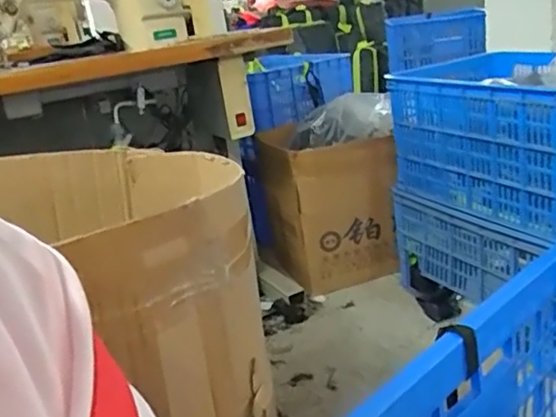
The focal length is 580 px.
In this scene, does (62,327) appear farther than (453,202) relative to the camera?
No

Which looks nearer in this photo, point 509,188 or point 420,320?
point 509,188

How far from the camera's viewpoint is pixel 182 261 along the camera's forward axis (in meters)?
0.535

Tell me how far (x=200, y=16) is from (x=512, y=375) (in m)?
1.045

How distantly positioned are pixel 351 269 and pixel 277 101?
0.661 metres

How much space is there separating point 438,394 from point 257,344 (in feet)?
0.699

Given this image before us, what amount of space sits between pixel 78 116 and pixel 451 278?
1.027 metres

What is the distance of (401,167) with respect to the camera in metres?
1.476

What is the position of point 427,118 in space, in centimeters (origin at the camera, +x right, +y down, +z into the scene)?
(35.1, -21.1, 134.4)

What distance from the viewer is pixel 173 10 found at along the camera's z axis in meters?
1.355

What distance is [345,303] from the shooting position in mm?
1588

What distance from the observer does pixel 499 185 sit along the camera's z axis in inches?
47.29

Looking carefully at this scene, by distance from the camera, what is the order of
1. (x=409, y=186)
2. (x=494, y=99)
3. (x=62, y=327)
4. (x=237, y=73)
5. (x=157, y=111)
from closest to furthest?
(x=62, y=327)
(x=494, y=99)
(x=237, y=73)
(x=409, y=186)
(x=157, y=111)

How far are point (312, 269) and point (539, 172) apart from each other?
699mm

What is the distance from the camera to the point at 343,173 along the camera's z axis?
1568 mm

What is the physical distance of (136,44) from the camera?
132.6 cm

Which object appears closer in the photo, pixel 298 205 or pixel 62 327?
pixel 62 327

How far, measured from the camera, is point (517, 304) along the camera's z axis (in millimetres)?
753

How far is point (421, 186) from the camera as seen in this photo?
1.427m

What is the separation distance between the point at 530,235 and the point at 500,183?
0.410 feet

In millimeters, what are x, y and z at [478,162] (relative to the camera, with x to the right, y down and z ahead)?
(434, -100, 1238)

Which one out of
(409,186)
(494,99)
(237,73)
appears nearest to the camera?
(494,99)

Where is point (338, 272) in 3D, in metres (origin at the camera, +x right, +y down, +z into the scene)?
(0.173, 0.182, 1.642)
